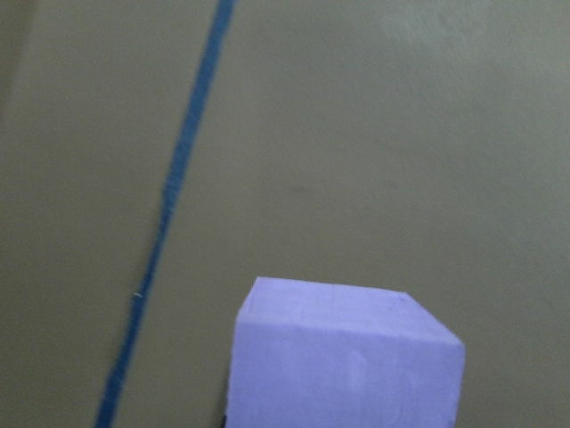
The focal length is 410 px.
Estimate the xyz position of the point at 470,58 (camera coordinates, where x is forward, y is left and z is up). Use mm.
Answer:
(216, -97, 81)

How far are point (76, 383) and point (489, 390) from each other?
22.5 cm

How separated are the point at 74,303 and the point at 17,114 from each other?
0.117 m

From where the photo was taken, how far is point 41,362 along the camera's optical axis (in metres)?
0.236

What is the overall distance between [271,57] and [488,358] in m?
0.196

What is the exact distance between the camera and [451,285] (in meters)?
0.214

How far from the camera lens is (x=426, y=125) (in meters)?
0.218

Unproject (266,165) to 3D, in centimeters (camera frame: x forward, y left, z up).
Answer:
(22.6, 1.1, 2.6)

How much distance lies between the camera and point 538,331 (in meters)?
0.209

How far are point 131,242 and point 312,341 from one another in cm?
15.9

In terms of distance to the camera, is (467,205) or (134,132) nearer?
(467,205)

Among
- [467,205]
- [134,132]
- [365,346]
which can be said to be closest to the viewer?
[365,346]

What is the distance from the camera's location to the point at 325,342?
0.348ft

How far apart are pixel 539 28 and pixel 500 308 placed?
0.146 metres

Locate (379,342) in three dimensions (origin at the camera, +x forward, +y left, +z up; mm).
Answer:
(108, -25, -34)

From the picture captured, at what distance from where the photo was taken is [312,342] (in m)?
0.106

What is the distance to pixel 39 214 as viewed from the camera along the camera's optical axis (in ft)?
0.786

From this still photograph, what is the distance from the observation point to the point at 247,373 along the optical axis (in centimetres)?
10.7

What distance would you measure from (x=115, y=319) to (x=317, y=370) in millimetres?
166

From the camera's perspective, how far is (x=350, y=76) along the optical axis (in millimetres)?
223

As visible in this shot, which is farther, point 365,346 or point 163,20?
point 163,20

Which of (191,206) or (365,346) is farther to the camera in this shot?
(191,206)

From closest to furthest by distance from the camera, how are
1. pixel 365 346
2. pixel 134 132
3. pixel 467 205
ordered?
pixel 365 346 < pixel 467 205 < pixel 134 132
